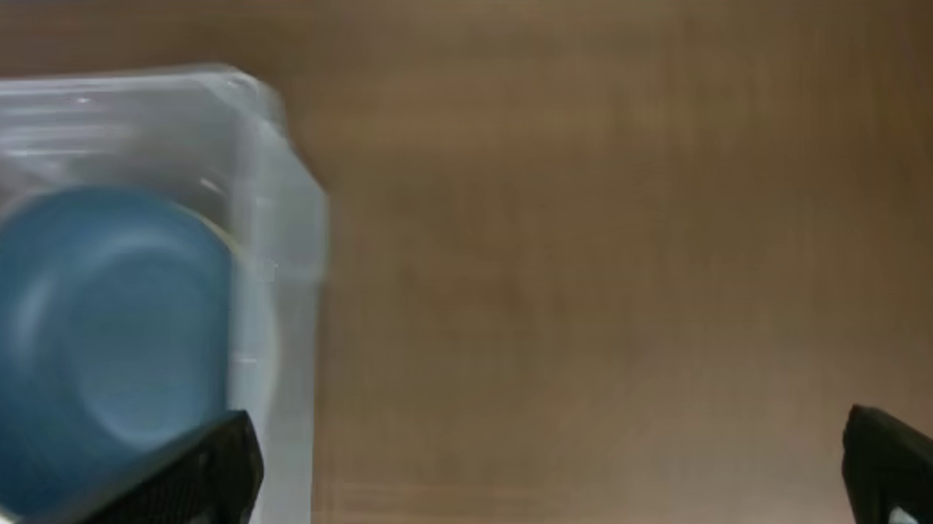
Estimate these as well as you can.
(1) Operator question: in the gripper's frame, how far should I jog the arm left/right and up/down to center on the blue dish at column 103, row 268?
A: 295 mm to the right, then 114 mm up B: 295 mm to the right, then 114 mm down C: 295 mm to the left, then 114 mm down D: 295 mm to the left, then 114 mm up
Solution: C
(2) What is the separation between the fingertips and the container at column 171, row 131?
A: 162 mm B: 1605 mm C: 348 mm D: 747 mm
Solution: C
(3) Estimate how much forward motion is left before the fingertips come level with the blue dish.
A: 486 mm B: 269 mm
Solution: B
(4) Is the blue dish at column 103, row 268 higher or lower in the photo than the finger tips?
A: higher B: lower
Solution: A
